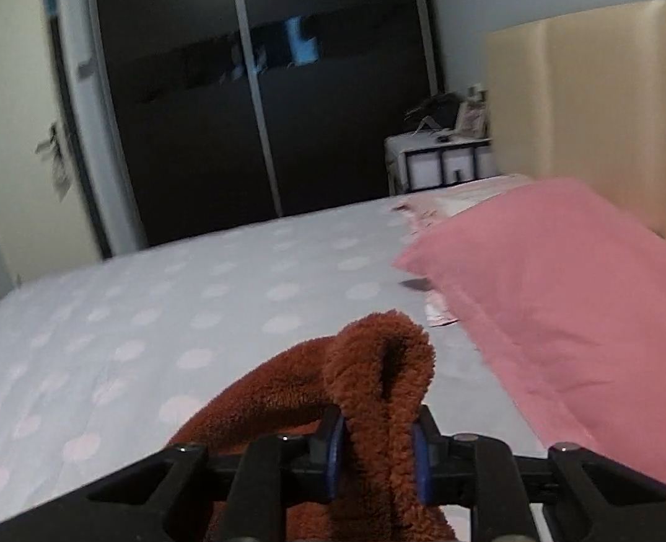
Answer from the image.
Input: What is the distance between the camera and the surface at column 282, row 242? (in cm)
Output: ~129cm
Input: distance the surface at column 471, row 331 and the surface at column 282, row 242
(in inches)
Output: ~28in
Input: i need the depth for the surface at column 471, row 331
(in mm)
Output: ~680mm
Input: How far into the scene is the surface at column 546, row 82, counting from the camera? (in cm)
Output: ~104cm
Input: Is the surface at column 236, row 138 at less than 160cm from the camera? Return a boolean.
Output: false
